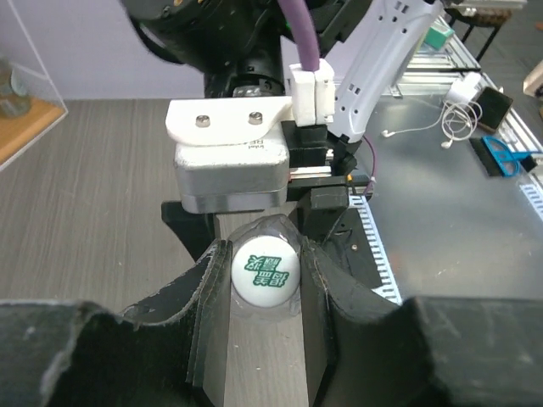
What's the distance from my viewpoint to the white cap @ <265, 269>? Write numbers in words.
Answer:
thirteen centimetres
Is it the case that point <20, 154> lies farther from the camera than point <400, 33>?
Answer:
yes
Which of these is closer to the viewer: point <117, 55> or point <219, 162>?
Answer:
point <219, 162>
